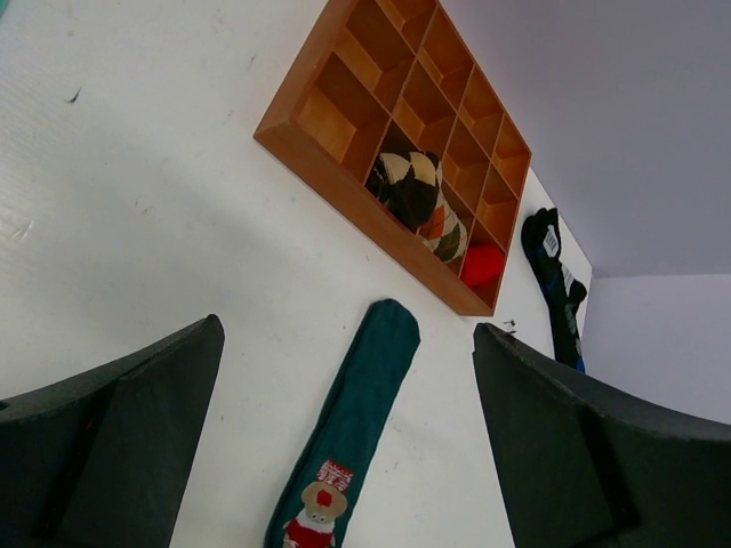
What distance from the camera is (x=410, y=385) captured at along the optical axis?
0.502m

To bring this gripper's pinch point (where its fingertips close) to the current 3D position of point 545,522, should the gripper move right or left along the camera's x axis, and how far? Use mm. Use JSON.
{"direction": "right", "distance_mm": 43}

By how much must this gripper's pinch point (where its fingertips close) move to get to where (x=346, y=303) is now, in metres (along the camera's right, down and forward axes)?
(-0.011, 0.008, 0.288)

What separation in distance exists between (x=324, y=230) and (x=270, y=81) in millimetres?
136

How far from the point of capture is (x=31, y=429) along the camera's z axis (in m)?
0.066

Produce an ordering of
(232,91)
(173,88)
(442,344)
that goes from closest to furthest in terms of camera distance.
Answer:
(173,88) → (232,91) → (442,344)

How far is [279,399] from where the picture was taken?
379mm

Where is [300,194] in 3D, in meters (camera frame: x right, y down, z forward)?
(-0.056, -0.074, 0.401)

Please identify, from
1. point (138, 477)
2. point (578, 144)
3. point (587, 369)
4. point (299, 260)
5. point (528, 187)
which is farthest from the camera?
point (587, 369)

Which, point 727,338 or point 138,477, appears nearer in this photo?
point 138,477

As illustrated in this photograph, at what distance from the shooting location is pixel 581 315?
35.28 inches

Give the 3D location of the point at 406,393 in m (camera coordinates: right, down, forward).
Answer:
(0.047, 0.129, 0.495)

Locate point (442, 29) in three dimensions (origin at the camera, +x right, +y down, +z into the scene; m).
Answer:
(0.090, -0.284, 0.509)

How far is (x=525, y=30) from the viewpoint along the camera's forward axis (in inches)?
21.52

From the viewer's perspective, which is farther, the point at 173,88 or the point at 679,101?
the point at 679,101

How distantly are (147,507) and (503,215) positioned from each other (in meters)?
0.572

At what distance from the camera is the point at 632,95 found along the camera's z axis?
1.887 feet

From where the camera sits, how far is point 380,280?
471mm

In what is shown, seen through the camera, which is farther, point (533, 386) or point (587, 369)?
point (587, 369)

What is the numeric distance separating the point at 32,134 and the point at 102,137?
0.037m

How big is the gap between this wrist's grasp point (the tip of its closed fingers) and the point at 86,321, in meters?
0.213

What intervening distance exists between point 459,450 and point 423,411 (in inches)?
3.89

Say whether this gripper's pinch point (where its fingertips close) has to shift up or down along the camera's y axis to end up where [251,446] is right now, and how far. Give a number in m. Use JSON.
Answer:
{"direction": "down", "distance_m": 0.120}

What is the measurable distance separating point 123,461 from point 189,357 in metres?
0.035

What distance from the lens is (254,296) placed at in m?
0.365

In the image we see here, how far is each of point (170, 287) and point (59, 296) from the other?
0.067 metres

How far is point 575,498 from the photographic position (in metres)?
0.078
